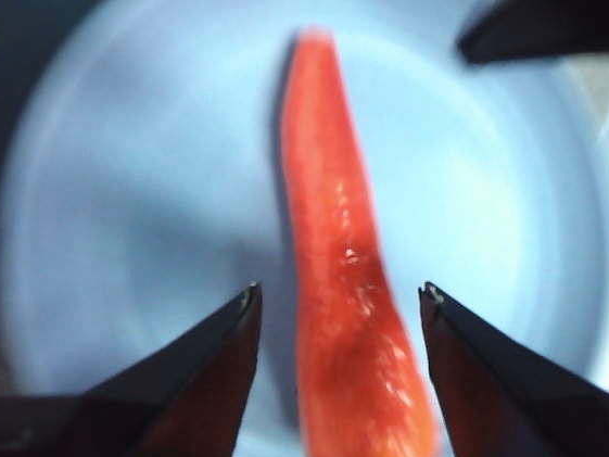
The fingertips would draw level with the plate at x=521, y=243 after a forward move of 0.086 meters.
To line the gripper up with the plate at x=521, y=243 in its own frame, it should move 0.080 meters right and 0.024 meters down.
